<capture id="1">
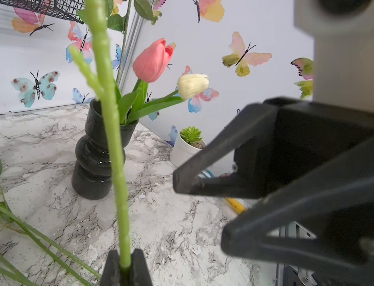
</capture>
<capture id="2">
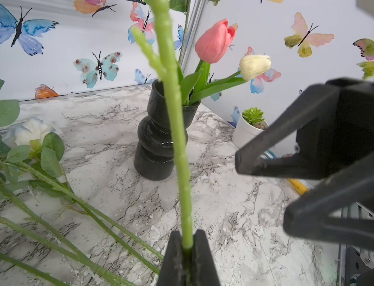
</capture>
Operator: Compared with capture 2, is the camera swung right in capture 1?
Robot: Yes.
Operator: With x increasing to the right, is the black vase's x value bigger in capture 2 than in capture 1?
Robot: Yes.
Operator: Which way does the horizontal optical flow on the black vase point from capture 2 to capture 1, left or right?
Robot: Left.
